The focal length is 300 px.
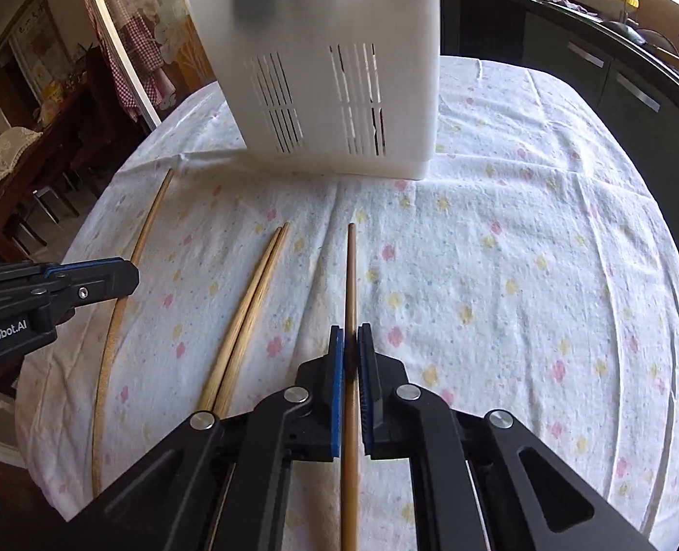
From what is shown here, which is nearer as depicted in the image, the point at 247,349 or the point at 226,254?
the point at 247,349

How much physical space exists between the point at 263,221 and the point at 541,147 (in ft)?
0.754

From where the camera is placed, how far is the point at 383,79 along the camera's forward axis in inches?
5.07

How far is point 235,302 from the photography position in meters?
0.163

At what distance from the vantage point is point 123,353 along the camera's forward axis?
157 millimetres

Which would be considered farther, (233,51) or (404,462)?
(233,51)

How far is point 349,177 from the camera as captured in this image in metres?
0.195

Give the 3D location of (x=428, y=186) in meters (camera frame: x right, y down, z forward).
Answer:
(0.057, -0.056, 0.179)

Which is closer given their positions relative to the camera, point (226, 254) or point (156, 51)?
point (226, 254)

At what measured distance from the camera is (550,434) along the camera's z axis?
0.098 m

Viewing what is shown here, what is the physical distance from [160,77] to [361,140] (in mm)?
1289

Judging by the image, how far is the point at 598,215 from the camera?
0.490 ft

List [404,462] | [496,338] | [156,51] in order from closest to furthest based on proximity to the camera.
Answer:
[404,462] → [496,338] → [156,51]

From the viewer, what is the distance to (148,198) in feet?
0.787

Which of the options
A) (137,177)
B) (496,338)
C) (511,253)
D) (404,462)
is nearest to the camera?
(404,462)

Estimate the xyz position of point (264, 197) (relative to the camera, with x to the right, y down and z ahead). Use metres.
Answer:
(-0.054, -0.055, 0.203)

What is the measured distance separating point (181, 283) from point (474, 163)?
0.219 meters

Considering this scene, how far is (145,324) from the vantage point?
0.166 m

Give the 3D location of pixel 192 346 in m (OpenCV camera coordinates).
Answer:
(-0.084, 0.041, 0.153)

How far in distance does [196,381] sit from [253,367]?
0.036 meters

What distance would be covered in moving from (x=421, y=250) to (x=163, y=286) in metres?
0.168

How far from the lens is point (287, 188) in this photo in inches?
8.01

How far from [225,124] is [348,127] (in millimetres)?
197
